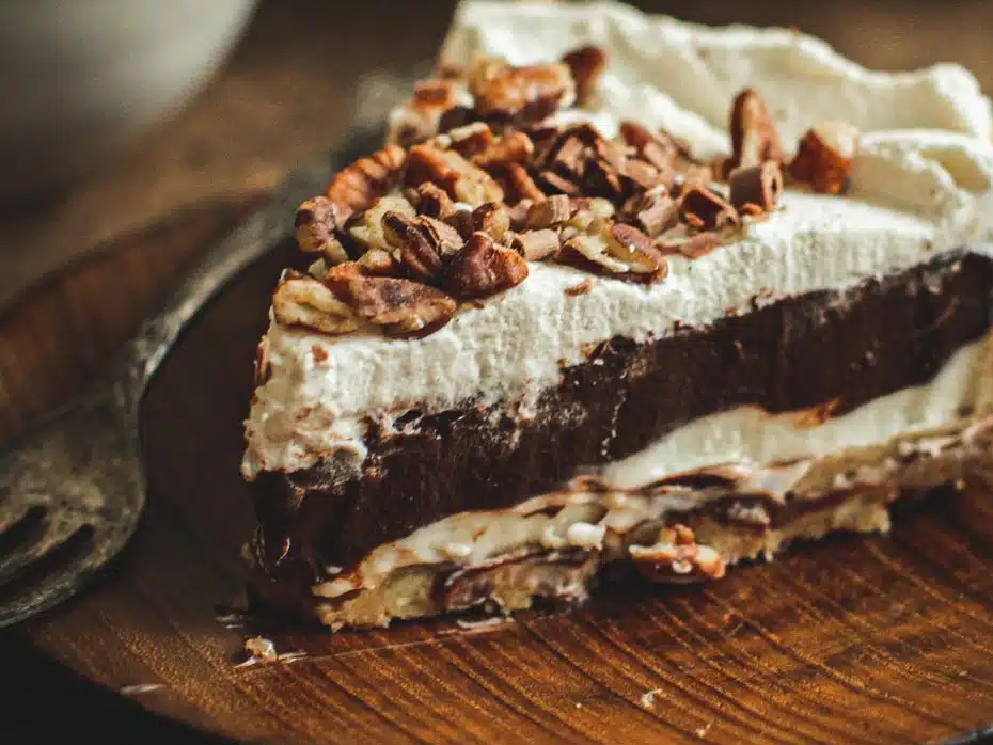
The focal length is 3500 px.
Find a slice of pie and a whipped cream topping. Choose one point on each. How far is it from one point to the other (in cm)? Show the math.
Slice of pie: pixel (648, 316), depth ≈ 44.2 cm
Whipped cream topping: pixel (774, 256), depth ≈ 44.8 cm
Gap across the image ≈ 1.8 cm
Depth gap = 44.8 - 44.2 = 0.6 cm
Total distance = √(gap across the image² + depth gap²) = √(1.8² + 0.6²) = 1.9 cm
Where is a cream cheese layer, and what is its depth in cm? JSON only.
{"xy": [715, 456], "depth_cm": 45.7}
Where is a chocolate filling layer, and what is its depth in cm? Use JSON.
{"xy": [639, 406], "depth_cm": 44.9}
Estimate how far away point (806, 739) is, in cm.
41.2
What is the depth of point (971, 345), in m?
0.468
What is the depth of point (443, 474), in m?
0.440
